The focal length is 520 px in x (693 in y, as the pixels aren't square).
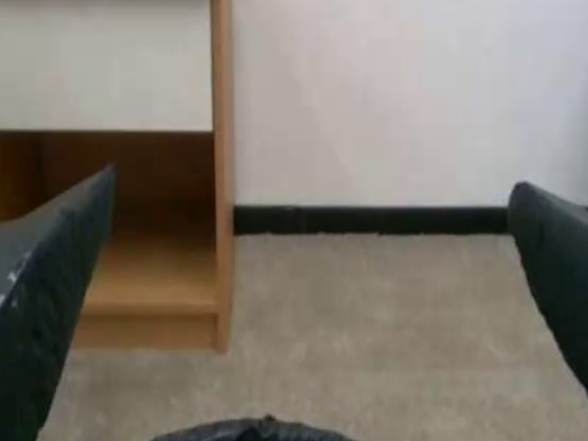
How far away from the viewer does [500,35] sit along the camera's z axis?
1020mm

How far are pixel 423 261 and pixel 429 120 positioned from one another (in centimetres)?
21.7

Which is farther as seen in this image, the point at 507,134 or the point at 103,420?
the point at 507,134

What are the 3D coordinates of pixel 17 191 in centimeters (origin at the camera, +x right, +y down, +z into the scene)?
(-48.3, -3.7, 87.6)

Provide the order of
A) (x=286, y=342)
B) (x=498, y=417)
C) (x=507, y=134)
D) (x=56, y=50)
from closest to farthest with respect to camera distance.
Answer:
(x=56, y=50) → (x=498, y=417) → (x=286, y=342) → (x=507, y=134)

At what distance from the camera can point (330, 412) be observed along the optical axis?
73.2 centimetres

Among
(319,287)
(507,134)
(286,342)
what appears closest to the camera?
(286,342)

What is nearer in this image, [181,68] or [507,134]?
[181,68]

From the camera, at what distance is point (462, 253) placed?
3.544ft

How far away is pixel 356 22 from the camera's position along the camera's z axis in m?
0.99

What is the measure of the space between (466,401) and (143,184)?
667mm

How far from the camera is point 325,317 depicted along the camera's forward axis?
2.939 ft

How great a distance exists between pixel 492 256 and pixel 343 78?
40.9 centimetres

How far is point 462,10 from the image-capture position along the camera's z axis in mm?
999

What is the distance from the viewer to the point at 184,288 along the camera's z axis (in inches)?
32.29

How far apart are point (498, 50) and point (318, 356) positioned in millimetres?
590

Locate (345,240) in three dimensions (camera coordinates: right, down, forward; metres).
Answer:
(0.107, 0.031, 1.096)

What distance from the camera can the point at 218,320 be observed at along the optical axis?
805 mm

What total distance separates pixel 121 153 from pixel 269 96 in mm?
307

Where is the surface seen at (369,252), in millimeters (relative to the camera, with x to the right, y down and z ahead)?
(153, 48, 1064)

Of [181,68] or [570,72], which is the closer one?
[181,68]

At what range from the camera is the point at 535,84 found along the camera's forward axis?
1054 millimetres

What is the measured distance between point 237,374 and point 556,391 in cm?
47.5
